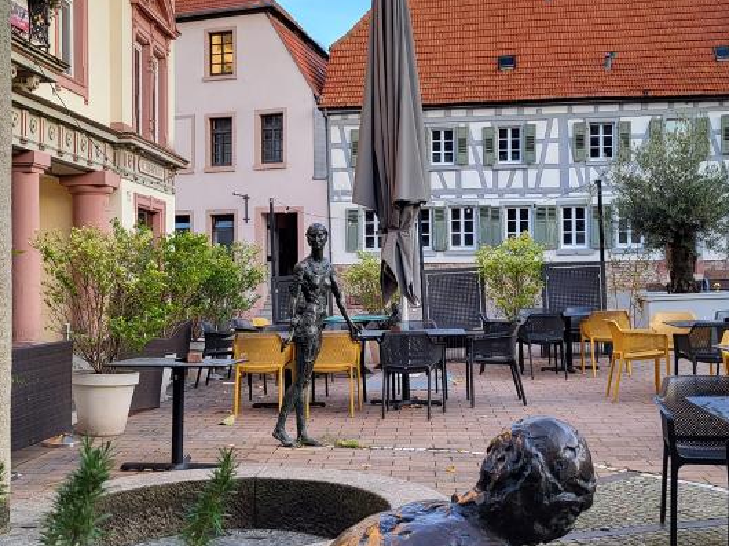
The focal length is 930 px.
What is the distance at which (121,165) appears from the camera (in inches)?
714

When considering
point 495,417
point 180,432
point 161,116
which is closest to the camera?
point 180,432

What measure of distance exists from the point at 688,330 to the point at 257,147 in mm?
22424

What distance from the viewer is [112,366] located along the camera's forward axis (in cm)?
805

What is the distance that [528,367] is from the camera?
1487 centimetres

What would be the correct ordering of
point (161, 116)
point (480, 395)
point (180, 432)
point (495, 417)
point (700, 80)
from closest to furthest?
point (180, 432), point (495, 417), point (480, 395), point (161, 116), point (700, 80)

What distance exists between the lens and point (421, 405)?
1058 centimetres

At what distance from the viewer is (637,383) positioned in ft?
41.3

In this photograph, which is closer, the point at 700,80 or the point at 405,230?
the point at 405,230

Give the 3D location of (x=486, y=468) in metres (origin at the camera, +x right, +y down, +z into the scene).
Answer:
(0.19, 0.30, 1.43)

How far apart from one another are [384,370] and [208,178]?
76.9 feet

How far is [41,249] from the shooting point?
9006 mm

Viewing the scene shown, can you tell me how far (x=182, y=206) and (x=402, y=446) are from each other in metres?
25.8

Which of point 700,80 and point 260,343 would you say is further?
point 700,80

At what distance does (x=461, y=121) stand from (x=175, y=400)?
2537 cm

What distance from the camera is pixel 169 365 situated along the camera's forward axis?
637 cm

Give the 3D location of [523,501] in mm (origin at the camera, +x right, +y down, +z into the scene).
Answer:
(235, 337, 1382)

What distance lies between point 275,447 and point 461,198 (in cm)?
2337

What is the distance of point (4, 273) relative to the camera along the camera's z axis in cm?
425

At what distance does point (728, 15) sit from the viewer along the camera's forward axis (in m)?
31.4

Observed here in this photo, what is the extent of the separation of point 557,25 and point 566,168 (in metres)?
5.65

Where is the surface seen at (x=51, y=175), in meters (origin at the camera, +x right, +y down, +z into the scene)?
(-5.77, -1.80, 17.09)
